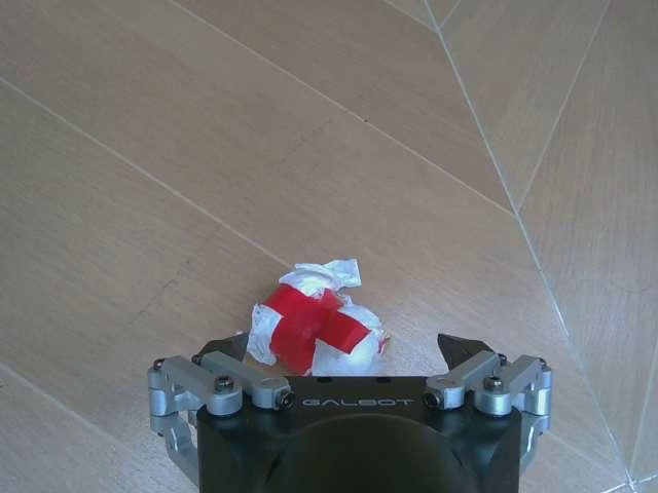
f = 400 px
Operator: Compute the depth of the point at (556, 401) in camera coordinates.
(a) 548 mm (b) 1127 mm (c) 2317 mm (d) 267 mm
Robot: d
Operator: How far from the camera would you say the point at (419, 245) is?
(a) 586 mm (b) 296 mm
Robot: b
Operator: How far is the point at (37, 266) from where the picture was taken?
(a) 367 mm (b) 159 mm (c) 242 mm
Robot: c
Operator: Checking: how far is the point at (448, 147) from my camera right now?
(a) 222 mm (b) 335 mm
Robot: b
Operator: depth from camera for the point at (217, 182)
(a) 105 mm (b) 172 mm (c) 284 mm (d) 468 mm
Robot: c
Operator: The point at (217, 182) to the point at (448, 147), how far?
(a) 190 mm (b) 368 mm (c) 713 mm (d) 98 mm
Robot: a
